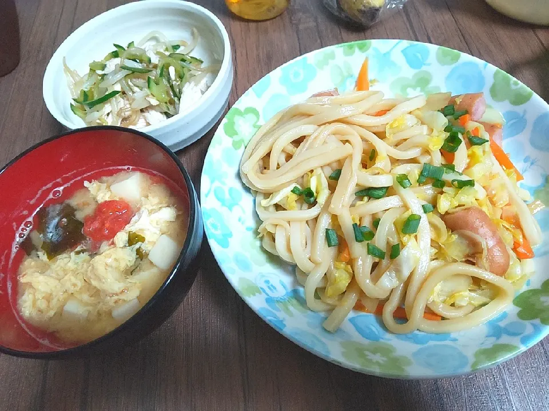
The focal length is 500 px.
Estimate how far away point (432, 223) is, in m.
0.29
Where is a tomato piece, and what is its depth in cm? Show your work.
Location: (107, 220)
Edges: (86, 235), (129, 205)
Apparent size = √((129 − 86)² + (235 − 205)²) = 52 px
Physical size ≈ 3.2 cm
Distance = focal length × physical size / apparent size = 500 × 3.2 / 52 = 30.8 cm
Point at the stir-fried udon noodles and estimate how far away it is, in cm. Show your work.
Location: (394, 207)
Edges: (247, 145), (531, 264)
Apparent size = √((531 − 247)² + (264 − 145)²) = 308 px
Physical size ≈ 18.4 cm
Distance = focal length × physical size / apparent size = 500 × 18.4 / 308 = 29.9 cm
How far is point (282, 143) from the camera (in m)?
0.32
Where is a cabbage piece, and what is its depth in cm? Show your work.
Location: (401, 266)
Edges: (384, 287), (417, 245)
Apparent size = √((417 − 384)² + (287 − 245)²) = 53 px
Physical size ≈ 3.0 cm
Distance = focal length × physical size / apparent size = 500 × 3.0 / 53 = 28.3 cm
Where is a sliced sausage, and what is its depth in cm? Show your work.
Location: (485, 232)
Edges: (459, 210), (508, 268)
Apparent size = √((508 − 459)² + (268 − 210)²) = 76 px
Physical size ≈ 4.2 cm
Distance = focal length × physical size / apparent size = 500 × 4.2 / 76 = 27.6 cm
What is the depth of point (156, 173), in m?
0.31
